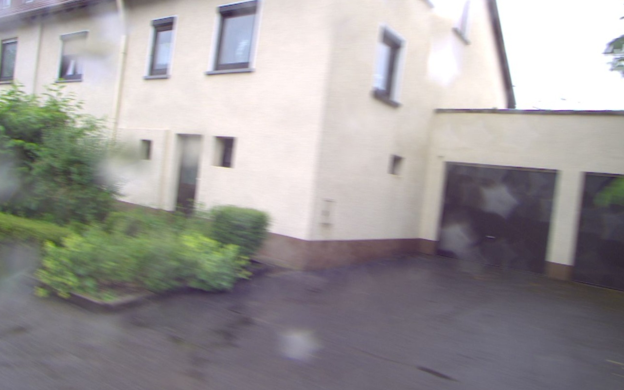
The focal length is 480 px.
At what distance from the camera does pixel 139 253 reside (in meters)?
5.43

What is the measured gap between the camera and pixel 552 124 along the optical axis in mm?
10123

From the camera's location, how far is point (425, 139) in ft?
36.9

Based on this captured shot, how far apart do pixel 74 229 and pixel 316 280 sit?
360 cm

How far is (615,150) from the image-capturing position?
372 inches

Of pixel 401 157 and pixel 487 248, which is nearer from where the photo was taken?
pixel 401 157

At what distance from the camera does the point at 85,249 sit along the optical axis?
533cm

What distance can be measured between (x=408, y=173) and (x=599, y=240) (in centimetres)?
397

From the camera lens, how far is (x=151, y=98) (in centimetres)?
1054

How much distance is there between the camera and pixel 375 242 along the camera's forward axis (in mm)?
9605

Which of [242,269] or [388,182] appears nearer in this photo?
[242,269]

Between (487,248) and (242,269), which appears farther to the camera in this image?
(487,248)

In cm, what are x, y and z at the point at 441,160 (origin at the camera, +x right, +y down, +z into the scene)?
(308, -78, 1145)

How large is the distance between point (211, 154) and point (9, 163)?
3.36 meters

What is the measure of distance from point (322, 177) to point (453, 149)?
4.66 metres

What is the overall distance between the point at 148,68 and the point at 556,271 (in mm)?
9695

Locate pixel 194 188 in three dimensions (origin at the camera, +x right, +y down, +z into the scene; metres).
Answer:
(-2.39, -0.13, 9.75)

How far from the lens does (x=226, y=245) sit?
21.9 feet

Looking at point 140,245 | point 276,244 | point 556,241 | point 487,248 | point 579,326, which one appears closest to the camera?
point 140,245

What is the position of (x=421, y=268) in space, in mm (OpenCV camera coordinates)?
(2185, 1415, 9593)

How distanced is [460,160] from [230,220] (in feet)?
21.5

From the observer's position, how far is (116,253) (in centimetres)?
516

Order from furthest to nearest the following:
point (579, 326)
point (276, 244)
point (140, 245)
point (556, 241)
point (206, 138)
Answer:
point (556, 241), point (206, 138), point (276, 244), point (579, 326), point (140, 245)
